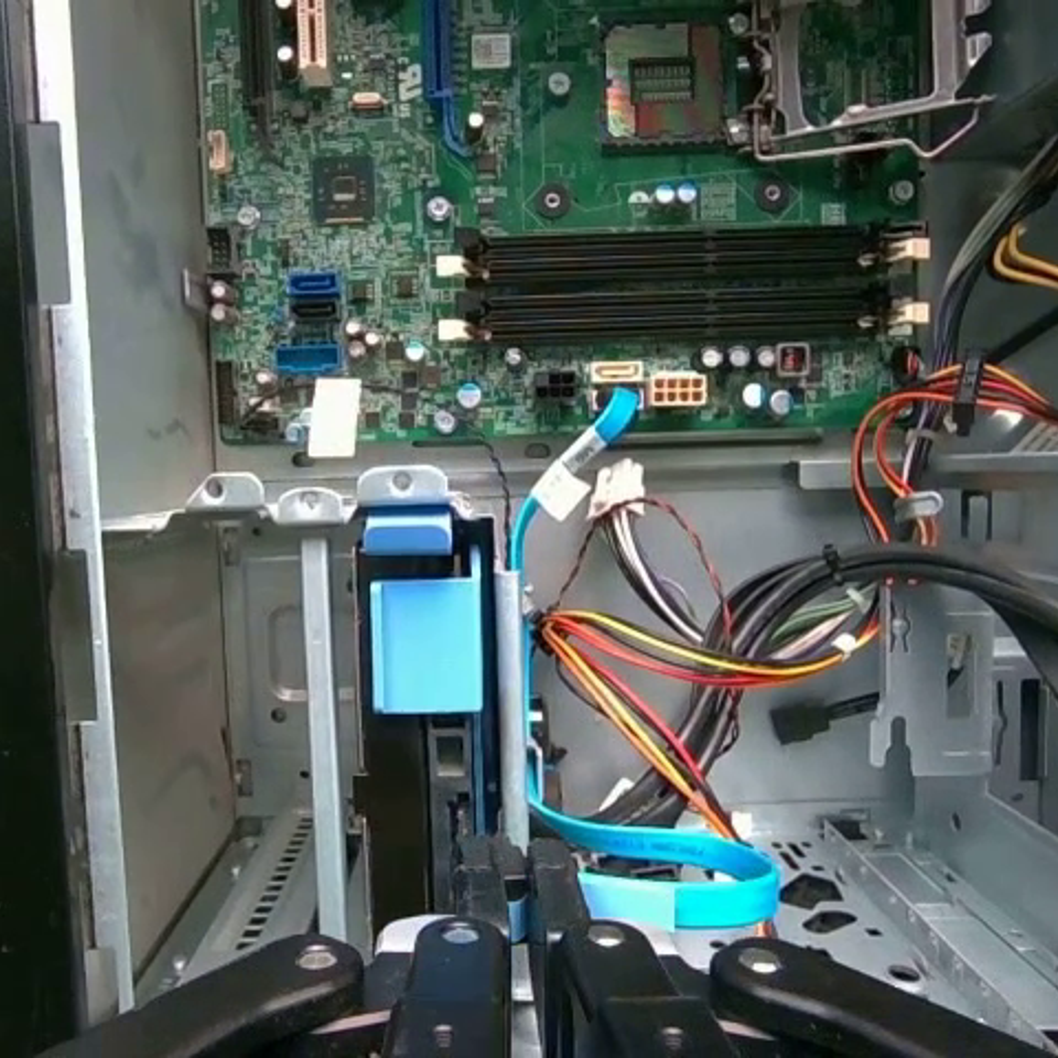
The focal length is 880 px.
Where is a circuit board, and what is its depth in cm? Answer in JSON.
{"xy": [558, 120], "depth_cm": 29.5}
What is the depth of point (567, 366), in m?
0.301
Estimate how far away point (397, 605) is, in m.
0.168
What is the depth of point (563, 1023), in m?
0.109
